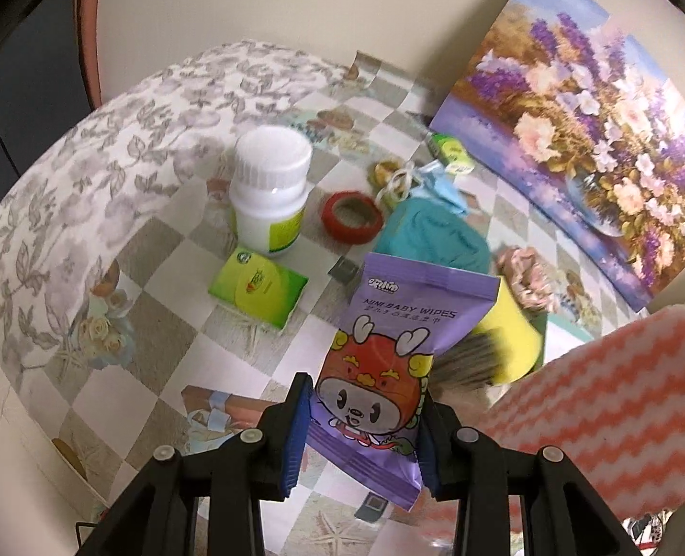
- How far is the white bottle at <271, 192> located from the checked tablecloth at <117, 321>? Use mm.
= 165
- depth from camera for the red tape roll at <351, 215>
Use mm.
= 289
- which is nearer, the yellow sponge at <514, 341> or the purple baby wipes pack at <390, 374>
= purple baby wipes pack
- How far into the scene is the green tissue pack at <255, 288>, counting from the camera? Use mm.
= 207
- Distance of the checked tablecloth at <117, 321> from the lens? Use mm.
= 188
